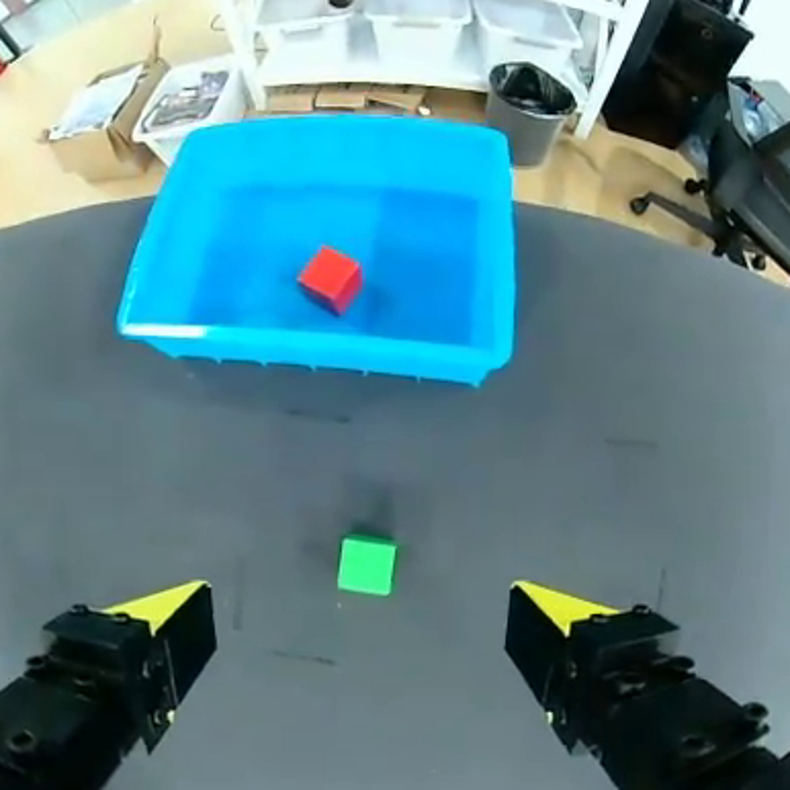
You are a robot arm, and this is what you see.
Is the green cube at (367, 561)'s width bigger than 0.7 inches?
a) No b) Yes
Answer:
b)
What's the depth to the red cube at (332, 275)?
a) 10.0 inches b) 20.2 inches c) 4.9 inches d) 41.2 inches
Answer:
a)
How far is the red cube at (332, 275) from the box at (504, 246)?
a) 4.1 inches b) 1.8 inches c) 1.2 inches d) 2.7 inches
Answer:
a)
